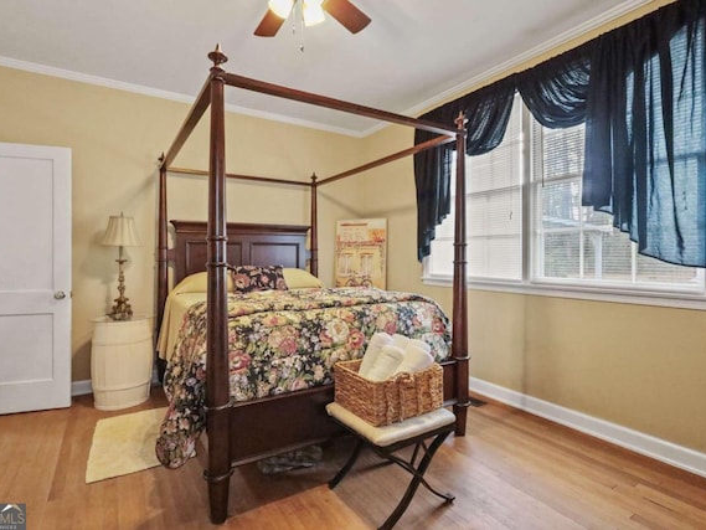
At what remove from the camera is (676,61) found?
2182 millimetres

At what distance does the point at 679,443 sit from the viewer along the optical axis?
2262 millimetres

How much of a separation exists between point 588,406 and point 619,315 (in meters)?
0.65

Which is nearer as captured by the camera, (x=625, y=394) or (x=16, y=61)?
(x=625, y=394)

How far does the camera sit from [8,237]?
2.88m

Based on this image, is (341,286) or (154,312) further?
(341,286)

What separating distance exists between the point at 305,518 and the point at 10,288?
276 cm

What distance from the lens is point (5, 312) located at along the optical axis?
2868 millimetres

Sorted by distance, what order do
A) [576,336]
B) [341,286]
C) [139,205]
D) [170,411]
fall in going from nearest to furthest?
[170,411], [576,336], [139,205], [341,286]

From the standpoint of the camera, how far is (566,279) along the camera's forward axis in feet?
9.24

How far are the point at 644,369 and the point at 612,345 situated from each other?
206mm

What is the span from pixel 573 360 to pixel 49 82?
15.0 ft

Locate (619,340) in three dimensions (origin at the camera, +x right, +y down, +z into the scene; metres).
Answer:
(1.67, 0.47, 2.51)

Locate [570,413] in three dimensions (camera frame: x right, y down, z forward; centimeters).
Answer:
(149, 102, 275)

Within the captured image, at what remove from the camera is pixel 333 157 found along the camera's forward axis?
4660 millimetres

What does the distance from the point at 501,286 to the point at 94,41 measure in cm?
356

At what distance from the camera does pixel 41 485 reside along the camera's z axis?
6.47 feet

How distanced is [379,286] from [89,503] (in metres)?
3.04

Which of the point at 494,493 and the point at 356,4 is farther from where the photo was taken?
the point at 356,4

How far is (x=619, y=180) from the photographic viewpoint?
2.40 m

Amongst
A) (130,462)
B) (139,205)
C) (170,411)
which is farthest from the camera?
(139,205)

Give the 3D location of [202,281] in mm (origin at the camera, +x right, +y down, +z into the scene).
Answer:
(-1308, 140, 3401)

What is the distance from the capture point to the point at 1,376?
286 cm
